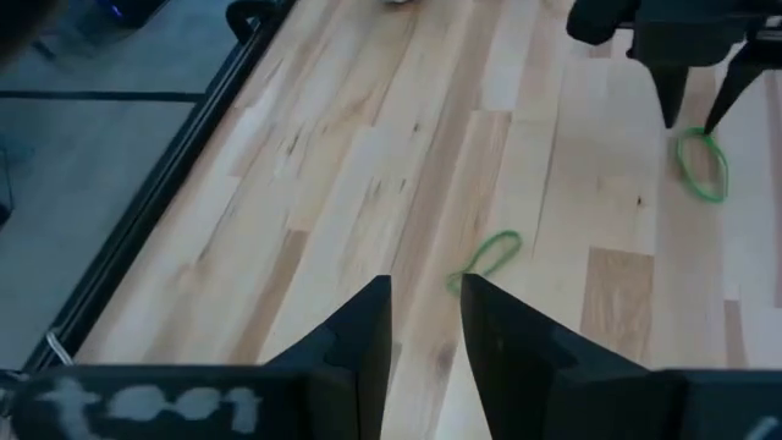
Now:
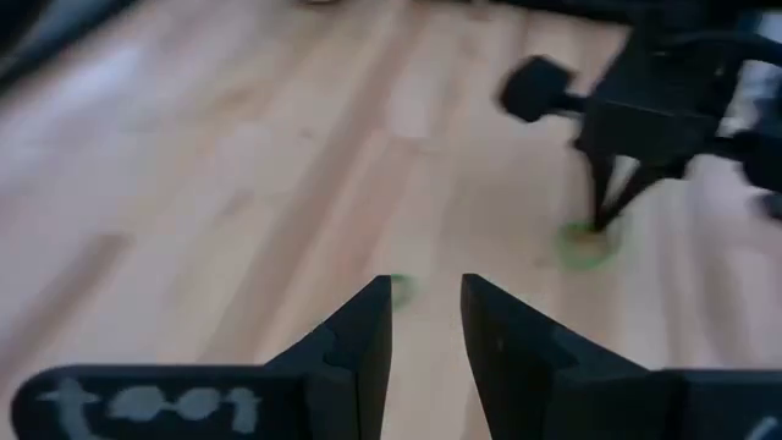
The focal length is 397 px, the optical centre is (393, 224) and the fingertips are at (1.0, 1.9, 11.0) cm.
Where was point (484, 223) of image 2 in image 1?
[582, 174]
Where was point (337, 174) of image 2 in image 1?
[447, 156]
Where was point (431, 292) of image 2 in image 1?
[537, 244]
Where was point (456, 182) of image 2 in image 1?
[552, 141]
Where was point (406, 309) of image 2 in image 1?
[518, 259]
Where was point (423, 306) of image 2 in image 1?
[531, 256]
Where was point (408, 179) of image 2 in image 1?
[508, 148]
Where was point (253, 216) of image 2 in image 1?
[388, 203]
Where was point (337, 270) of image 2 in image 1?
[459, 235]
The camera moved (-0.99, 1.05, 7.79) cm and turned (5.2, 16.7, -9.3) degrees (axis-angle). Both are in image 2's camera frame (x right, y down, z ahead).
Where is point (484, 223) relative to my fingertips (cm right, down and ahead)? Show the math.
Match in image 1: (582, 174)
Lens distortion: small
Without the rotation = (582, 174) rotated by (-5.2, -16.7, 9.3) degrees = (456, 233)
Disparity in x = 456 - 484 = -28 px
Pixels from centre = 456 - 393 = 63 px
Depth = (focal length * move right - pixels from centre * move ahead) / disparity = (397 * (-0.99) - 63 * 7.79) / (-28) = (-393.03 - 490.77) / (-28) = -883.8 / (-28) = 31.6 cm
Right of the camera = (x - centre x) * depth / focal length = (484 - 393) * 31.6 / 397 = 7.2 cm
Down from the camera = (y - centre y) * depth / focal length = (223 - 224) * 31.6 / 397 = -0.1 cm
From the fingertips = (right, down, depth) - fingertips = (7.2, -0.1, 31.6) - (1.0, 1.9, 11.0) = (6.2, -2.0, 20.6) cm
Is that point where the fingertips would close? no
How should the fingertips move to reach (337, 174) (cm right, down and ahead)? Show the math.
Match in image 1: (447, 156)
Lens distortion: small
Without the rotation = (447, 156) rotated by (-5.2, -16.7, 9.3) degrees = (338, 193)
Disparity in y = 193 - 174 = 19 px
Pixels from centre = 193 - 224 = -31 px
Depth = (focal length * move down - pixels from centre * move ahead) / disparity = (397 * 1.05 - (-31) * 7.79) / 19 = (416.85 - (-241.49)) / 19 = 658.34 / 19 = 34.6 cm
Right of the camera = (x - centre x) * depth / focal length = (337 - 393) * 34.6 / 397 = -4.9 cm
Down from the camera = (y - centre y) * depth / focal length = (174 - 224) * 34.6 / 397 = -4.4 cm
From the fingertips = (right, down, depth) - fingertips = (-4.9, -4.4, 34.6) - (1.0, 1.9, 11.0) = (-5.9, -6.3, 23.6) cm
Is that point where the fingertips would close? no
